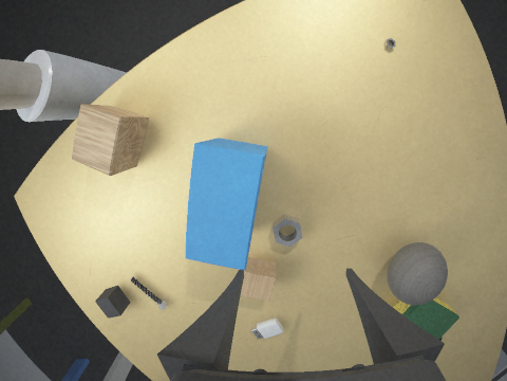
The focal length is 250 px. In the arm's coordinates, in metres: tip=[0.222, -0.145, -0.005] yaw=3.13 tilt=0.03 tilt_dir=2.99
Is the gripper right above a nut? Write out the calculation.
Nut: pixel (290, 237)
Going straight down, the gripper lands at: (288, 226)
Offset right in the image: about 0.002 m
Offset up in the image: about -0.008 m
Image right, in the arm's axes = (cos(yaw), sin(yaw)) = (cos(3.13), sin(3.13)) = (-1.000, 0.012)
Image up, in the arm's axes = (-sin(yaw), cos(yaw)) = (-0.012, -1.000)
Move = offset right * image right + offset up * image up = 0.002 * (-1.000, 0.012) + (-0.008) * (-0.012, -1.000) = (-0.002, 0.008) m
Goal = tip + move = (0.222, -0.145) + (-0.002, 0.008) = (0.220, -0.137) m
Length of the move = sqrt((-0.002)^2 + 0.008^2) = 0.008 m
Lined up (within 0.02 m)? 0.008 < 0.02, so yes
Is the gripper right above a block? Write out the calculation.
Block: pixel (259, 278)
Going straight down, the gripper lands at: (288, 226)
Offset right in the image: about -0.029 m
Offset up in the image: about -0.041 m
Image right, in the arm's axes = (cos(yaw), sin(yaw)) = (cos(3.13), sin(3.13)) = (-1.000, 0.012)
Image up, in the arm's axes = (-sin(yaw), cos(yaw)) = (-0.012, -1.000)
Move = offset right * image right + offset up * image up = -0.029 * (-1.000, 0.012) + (-0.041) * (-0.012, -1.000) = (0.029, 0.041) m
Goal = tip + move = (0.222, -0.145) + (0.029, 0.041) = (0.251, -0.104) m
Length of the move = sqrt(0.029^2 + 0.041^2) = 0.050 m
Lined up (within 0.02 m)? 0.050 >= 0.02, so no
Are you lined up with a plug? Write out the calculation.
Plug: pixel (267, 328)
Going straight down, the gripper lands at: (288, 226)
Offset right in the image: about -0.024 m
Offset up in the image: about -0.127 m
Image right, in the arm's axes = (cos(yaw), sin(yaw)) = (cos(3.13), sin(3.13)) = (-1.000, 0.012)
Image up, in the arm's axes = (-sin(yaw), cos(yaw)) = (-0.012, -1.000)
Move = offset right * image right + offset up * image up = -0.024 * (-1.000, 0.012) + (-0.127) * (-0.012, -1.000) = (0.026, 0.127) m
Goal = tip + move = (0.222, -0.145) + (0.026, 0.127) = (0.248, -0.018) m
Length of the move = sqrt(0.026^2 + 0.127^2) = 0.130 m
Lined up (within 0.02 m)? 0.130 >= 0.02, so no
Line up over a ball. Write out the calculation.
Ball: pixel (417, 273)
Going straight down, the gripper lands at: (288, 226)
Offset right in the image: about 0.117 m
Offset up in the image: about -0.029 m
Image right, in the arm's axes = (cos(yaw), sin(yaw)) = (cos(3.13), sin(3.13)) = (-1.000, 0.012)
Image up, in the arm's axes = (-sin(yaw), cos(yaw)) = (-0.012, -1.000)
Move = offset right * image right + offset up * image up = 0.117 * (-1.000, 0.012) + (-0.029) * (-0.012, -1.000) = (-0.117, 0.030) m
Goal = tip + move = (0.222, -0.145) + (-0.117, 0.030) = (0.105, -0.115) m
Length of the move = sqrt((-0.117)^2 + 0.030^2) = 0.121 m
Lined up already (within 0.02 m)? 0.121 >= 0.02, so no
